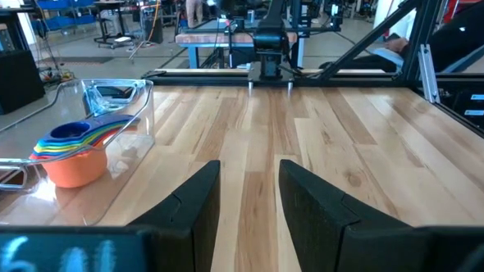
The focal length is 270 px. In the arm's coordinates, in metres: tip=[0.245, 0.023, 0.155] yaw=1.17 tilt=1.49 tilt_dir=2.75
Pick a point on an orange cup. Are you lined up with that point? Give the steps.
Orange cup: pixel (73, 172)
Spot straight below the gripper: below the image
Offset right in the image ≈ -0.226 m
Offset up in the image ≈ 0.204 m
Image right, in the arm's axes = (cos(yaw), sin(yaw)) = (cos(1.17), sin(1.17)) = (0.390, 0.921)
Image up, in the arm's axes = (-sin(yaw), cos(yaw)) = (-0.921, 0.390)
Move = offset right × image right + offset up × image up = -0.226 × (0.390, 0.921) + 0.204 × (-0.921, 0.390) = (-0.276, -0.129) m
Target = tip + move = (0.245, 0.023) + (-0.276, -0.129) = (-0.031, -0.106) m
Distance to move = √((-0.276)² + (-0.129)²) = 0.305 m
Lined up (within 0.02 m)? 0.305 ≥ 0.02, so no
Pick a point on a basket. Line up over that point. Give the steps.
Basket: pixel (15, 197)
Spot straight below the gripper: below the image
Offset right in the image ≈ -0.310 m
Offset up in the image ≈ 0.193 m
Image right, in the arm's axes = (cos(yaw), sin(yaw)) = (cos(1.17), sin(1.17)) = (0.390, 0.921)
Image up, in the arm's axes = (-sin(yaw), cos(yaw)) = (-0.921, 0.390)
Move = offset right × image right + offset up × image up = -0.310 × (0.390, 0.921) + 0.193 × (-0.921, 0.390) = (-0.299, -0.210) m
Target = tip + move = (0.245, 0.023) + (-0.299, -0.210) = (-0.054, -0.187) m
Distance to move = √((-0.299)² + (-0.210)²) = 0.365 m
Lined up to begin with (within 0.02 m)? 0.365 ≥ 0.02, so no
